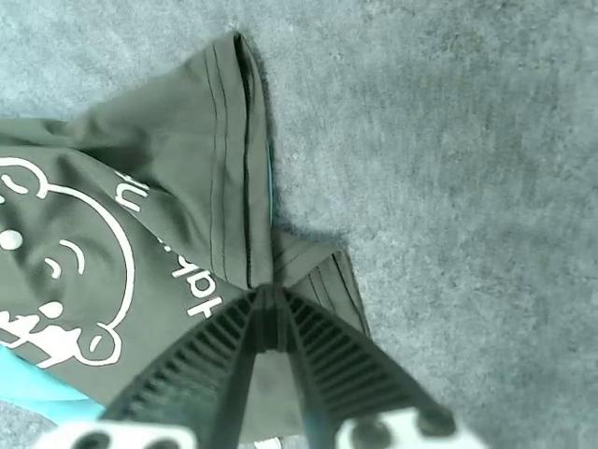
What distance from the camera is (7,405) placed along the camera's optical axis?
279 mm

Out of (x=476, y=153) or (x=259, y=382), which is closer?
(x=476, y=153)

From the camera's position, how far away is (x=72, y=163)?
218mm

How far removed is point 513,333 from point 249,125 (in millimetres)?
194

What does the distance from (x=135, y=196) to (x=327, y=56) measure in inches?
5.00

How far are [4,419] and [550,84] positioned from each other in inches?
15.49

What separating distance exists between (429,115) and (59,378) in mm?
257

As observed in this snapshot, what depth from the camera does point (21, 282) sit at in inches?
8.42

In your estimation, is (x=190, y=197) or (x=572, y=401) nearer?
(x=190, y=197)

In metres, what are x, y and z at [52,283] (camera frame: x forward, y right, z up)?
(0.220, -0.127, -0.030)

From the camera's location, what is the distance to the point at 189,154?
0.234 metres

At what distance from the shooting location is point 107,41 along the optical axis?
24.0 cm

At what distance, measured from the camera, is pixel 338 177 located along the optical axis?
241mm

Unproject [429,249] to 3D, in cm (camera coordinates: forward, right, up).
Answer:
(24.4, 7.6, -1.4)

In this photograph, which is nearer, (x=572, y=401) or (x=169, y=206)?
(x=169, y=206)

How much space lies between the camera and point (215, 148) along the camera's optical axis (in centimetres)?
23.4

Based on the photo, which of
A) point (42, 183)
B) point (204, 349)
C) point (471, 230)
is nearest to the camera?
point (204, 349)

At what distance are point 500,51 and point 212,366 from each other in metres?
0.220

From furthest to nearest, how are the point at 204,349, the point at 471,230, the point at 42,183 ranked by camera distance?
the point at 471,230 > the point at 42,183 > the point at 204,349

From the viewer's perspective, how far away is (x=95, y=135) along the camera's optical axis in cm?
22.7

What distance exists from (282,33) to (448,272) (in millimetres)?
164

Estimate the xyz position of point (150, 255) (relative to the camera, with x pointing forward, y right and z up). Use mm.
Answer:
(227, -79, -16)

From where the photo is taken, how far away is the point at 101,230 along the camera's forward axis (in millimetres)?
225
